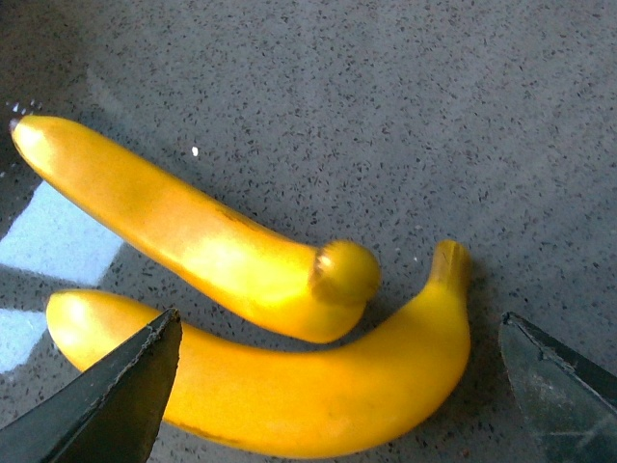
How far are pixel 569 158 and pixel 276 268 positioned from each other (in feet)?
0.527

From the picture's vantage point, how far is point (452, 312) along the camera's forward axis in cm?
15.3

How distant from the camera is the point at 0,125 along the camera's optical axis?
224 millimetres

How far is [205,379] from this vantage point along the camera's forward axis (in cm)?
14.1

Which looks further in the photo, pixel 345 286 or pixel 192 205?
pixel 192 205

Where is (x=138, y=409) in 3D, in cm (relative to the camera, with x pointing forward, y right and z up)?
(7.8, -3.5, -3.6)

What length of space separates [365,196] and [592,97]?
13.2cm

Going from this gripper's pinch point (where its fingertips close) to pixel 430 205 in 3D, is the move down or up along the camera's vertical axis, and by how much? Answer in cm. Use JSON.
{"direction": "up", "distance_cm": 3.7}

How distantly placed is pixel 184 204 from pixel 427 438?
0.473 ft

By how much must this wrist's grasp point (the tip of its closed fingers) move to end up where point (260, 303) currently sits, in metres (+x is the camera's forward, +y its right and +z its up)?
(0.041, -0.025, -0.002)

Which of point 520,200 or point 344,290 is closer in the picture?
point 344,290

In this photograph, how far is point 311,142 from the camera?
0.676 feet

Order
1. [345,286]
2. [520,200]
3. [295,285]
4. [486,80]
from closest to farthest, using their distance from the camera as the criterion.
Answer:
[345,286] < [295,285] < [520,200] < [486,80]

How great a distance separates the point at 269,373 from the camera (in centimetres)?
14.2

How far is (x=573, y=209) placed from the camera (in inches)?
7.24

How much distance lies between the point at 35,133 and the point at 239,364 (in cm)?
13.7

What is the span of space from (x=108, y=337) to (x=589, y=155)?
239mm

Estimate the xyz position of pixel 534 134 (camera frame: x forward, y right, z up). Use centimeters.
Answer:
(19.7, 11.7, 5.3)

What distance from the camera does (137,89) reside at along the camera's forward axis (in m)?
0.224

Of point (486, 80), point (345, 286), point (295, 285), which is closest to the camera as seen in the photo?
point (345, 286)

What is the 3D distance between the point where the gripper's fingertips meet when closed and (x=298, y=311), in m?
0.033

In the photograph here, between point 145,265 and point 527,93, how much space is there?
0.221m

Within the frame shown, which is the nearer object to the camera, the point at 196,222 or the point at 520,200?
the point at 196,222

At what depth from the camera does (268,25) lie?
230 millimetres

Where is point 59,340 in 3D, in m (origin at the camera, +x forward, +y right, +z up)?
(0.157, -0.103, -0.043)

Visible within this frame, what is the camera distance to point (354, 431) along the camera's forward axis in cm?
13.3

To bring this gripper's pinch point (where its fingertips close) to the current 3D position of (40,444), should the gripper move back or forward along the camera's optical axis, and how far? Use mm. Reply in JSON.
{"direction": "back", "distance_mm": 43}
